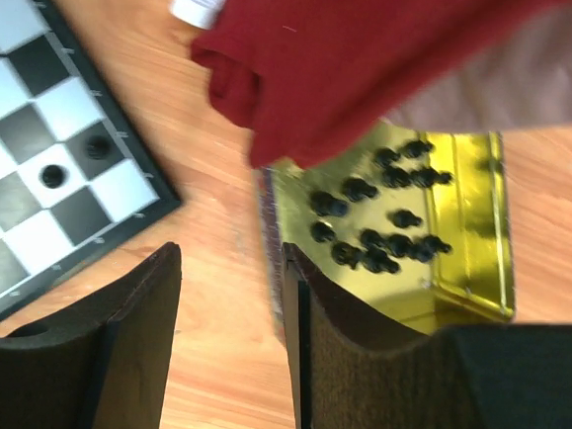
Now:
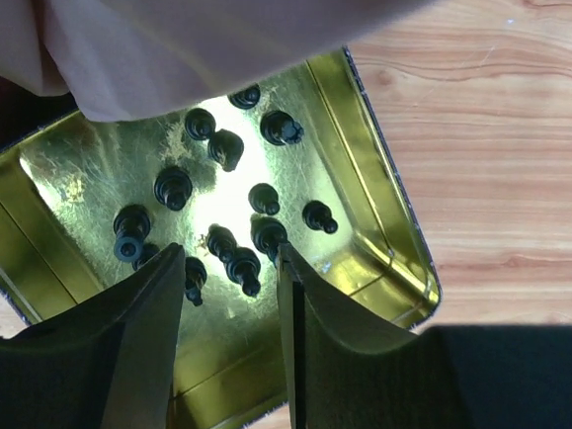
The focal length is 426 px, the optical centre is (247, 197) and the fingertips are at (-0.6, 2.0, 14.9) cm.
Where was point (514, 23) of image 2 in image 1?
out of view
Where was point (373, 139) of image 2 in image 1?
[492, 208]
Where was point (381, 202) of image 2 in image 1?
[480, 255]
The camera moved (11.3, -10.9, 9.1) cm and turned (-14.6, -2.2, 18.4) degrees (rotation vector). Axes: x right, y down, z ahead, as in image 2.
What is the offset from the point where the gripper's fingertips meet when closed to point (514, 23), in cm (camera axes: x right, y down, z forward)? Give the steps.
In image 1: out of view, so can't triangulate
Depth by eye ≈ 24.2 cm
Right of the camera ≈ 15.4 cm
Down from the camera ≈ -10.0 cm
From the fingertips = (right, down, depth) − fingertips = (15.4, -10.0, 24.2) − (-0.6, 2.0, 14.9) = (16.0, -12.0, 9.3) cm
Is that point where the fingertips would close? no
